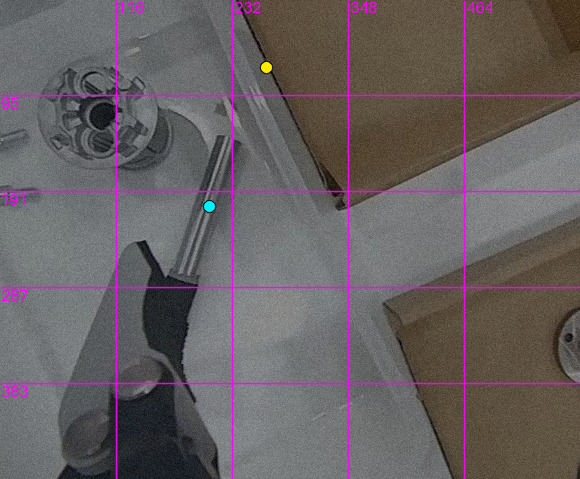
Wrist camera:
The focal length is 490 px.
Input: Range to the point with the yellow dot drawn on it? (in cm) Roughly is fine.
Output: 32 centimeters
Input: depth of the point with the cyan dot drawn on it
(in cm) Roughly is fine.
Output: 34 centimeters
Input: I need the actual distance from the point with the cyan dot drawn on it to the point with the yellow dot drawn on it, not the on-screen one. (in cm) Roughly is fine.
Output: 10 centimeters
